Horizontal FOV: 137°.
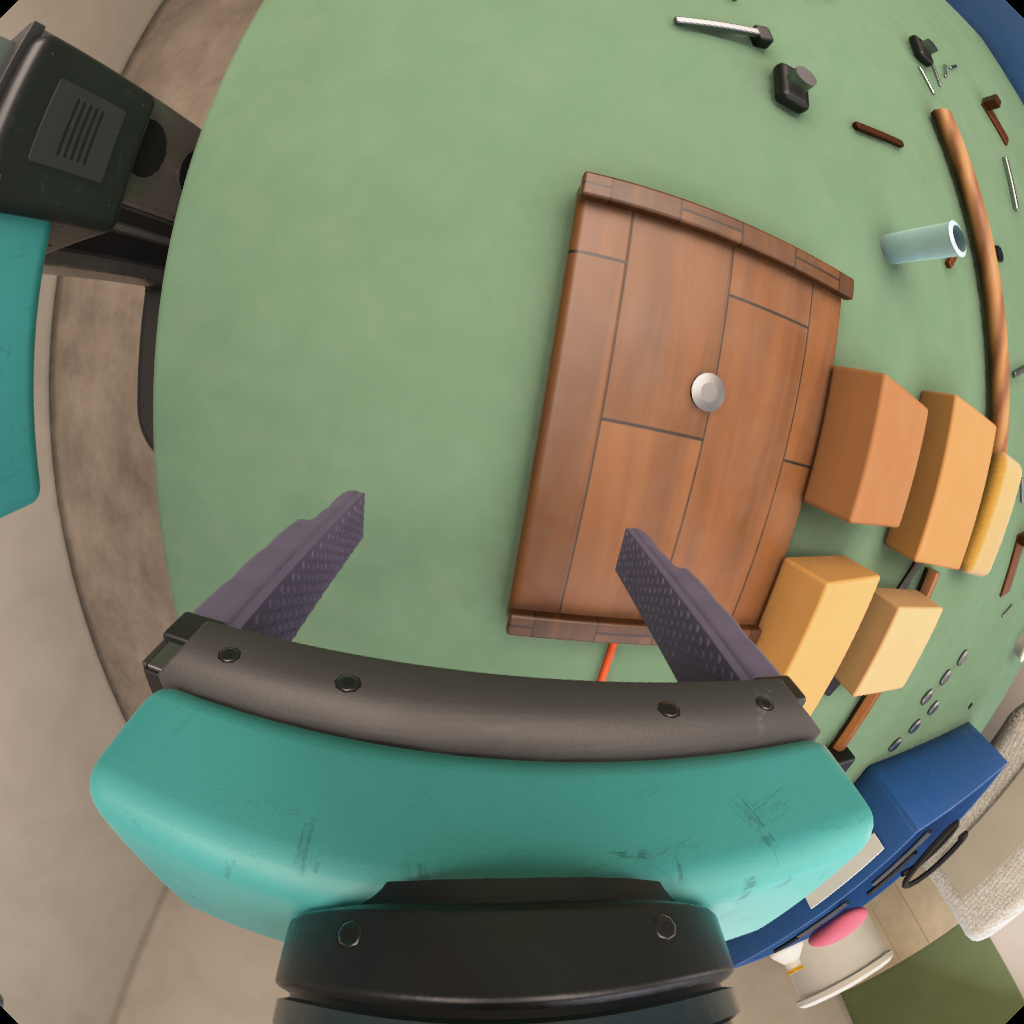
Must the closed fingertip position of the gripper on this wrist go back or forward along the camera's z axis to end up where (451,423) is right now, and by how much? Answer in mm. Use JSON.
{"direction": "forward", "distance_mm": 96}

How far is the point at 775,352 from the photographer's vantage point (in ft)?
0.882

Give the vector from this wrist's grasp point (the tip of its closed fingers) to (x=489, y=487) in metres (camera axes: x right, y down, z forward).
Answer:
(-0.008, -0.029, 0.112)

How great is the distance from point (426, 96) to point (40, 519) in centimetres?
188.2

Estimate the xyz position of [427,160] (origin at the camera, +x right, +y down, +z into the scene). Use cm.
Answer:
(-6.2, -25.9, 23.8)

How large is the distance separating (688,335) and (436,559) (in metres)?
0.254

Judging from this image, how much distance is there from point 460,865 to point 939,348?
1.956ft

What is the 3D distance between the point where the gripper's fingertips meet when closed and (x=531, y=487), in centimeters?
9.8

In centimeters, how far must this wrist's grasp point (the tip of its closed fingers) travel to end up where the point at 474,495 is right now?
11.7

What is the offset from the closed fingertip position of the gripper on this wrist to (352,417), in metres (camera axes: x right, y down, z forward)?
(-0.110, -0.080, 0.090)

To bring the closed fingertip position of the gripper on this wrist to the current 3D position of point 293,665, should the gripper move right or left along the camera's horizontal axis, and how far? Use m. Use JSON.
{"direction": "left", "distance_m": 0.030}

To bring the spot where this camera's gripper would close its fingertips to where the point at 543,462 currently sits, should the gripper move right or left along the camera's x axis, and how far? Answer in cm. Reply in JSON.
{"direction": "right", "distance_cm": 3.0}

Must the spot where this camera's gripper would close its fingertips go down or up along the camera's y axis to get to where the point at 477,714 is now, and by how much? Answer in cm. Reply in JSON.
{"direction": "down", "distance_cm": 2.3}

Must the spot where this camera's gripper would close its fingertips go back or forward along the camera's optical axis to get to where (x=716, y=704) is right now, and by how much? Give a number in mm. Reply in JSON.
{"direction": "back", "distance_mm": 135}

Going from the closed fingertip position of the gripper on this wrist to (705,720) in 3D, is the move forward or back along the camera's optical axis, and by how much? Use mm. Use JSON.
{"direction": "back", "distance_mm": 139}

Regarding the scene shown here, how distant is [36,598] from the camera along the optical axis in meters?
0.880

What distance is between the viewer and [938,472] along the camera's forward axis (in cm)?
27.8

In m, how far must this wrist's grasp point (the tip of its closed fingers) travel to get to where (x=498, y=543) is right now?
0.127

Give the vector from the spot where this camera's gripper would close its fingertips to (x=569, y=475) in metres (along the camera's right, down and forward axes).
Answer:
(0.048, -0.035, 0.086)

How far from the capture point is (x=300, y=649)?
0.234ft
